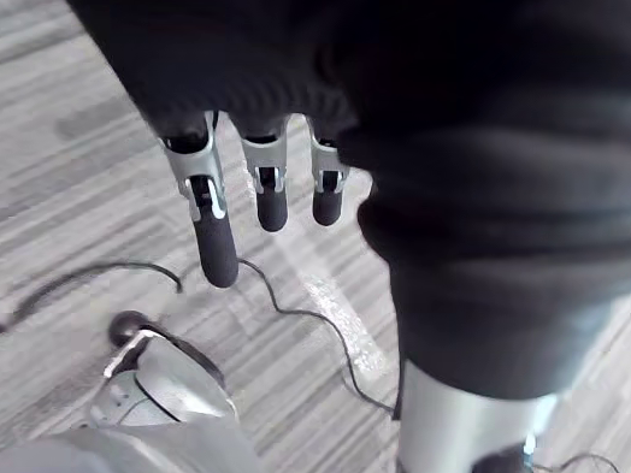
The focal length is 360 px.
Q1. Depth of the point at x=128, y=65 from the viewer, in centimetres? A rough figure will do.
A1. 8 centimetres

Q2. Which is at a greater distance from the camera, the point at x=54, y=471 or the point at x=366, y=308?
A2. the point at x=366, y=308

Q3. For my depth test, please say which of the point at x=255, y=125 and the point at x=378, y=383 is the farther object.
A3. the point at x=378, y=383

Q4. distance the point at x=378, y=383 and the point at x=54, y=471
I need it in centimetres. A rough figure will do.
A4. 56 centimetres

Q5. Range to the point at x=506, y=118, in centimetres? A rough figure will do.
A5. 5 centimetres

